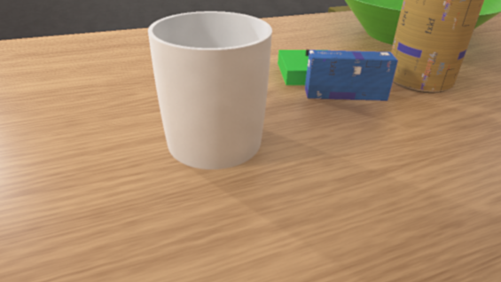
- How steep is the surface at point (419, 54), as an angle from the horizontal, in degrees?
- about 90 deg
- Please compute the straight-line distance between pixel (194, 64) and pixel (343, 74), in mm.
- about 187 millimetres
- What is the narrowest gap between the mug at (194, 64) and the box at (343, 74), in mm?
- about 77 millimetres
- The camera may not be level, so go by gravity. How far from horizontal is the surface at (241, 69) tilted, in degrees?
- about 89 deg
